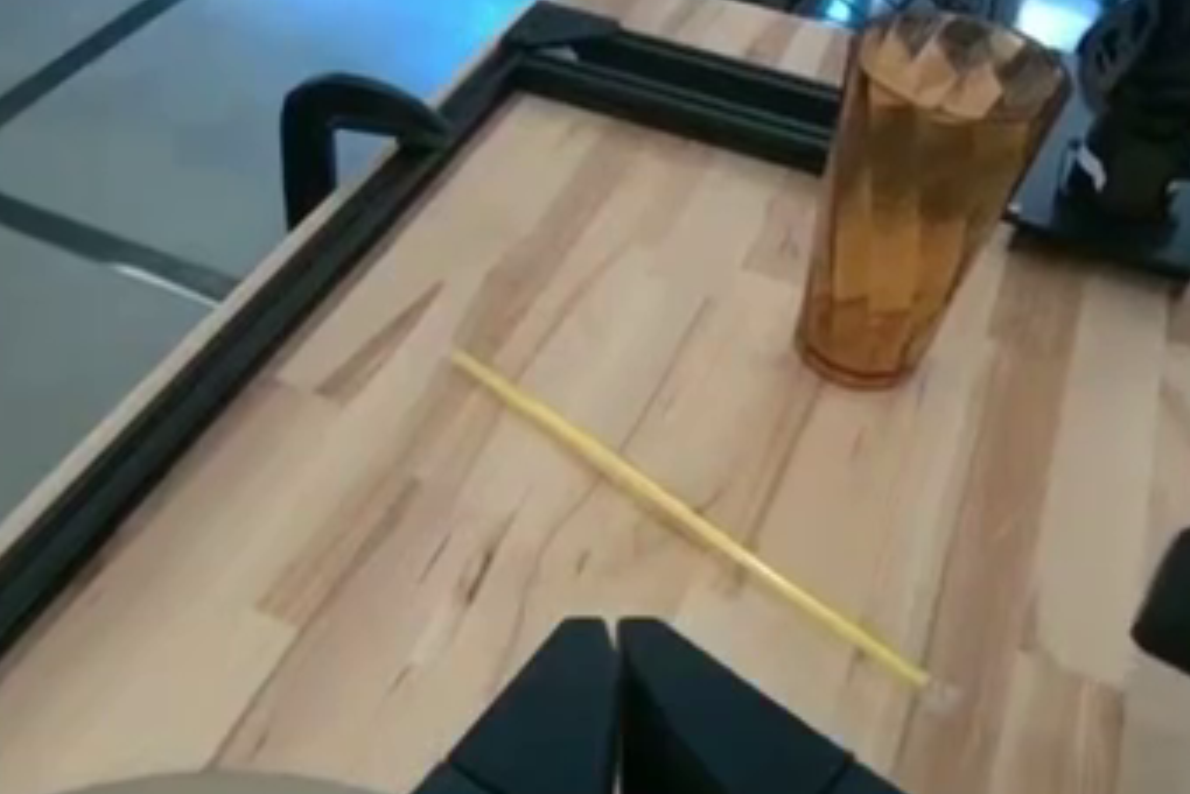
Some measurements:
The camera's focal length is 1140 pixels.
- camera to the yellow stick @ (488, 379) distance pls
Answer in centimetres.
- Estimated at 54.5 cm.
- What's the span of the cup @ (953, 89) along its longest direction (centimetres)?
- I make the cup @ (953, 89) about 16.9 cm.
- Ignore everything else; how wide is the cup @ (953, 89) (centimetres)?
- 7.2 cm or so.
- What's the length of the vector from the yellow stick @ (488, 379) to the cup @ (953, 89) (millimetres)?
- Looks like 236 mm.
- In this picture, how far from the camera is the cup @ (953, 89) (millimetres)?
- I'd estimate 443 mm.
